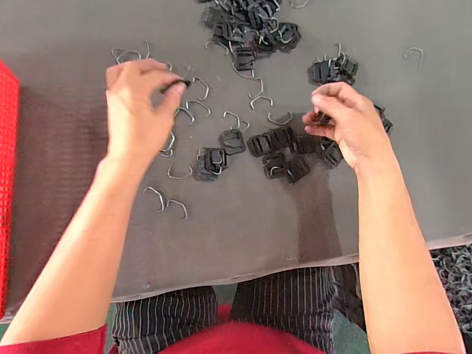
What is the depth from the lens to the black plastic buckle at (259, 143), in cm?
38.9
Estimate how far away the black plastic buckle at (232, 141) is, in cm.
38.6
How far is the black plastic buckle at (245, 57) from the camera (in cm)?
40.2
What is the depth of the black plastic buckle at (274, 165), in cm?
38.8
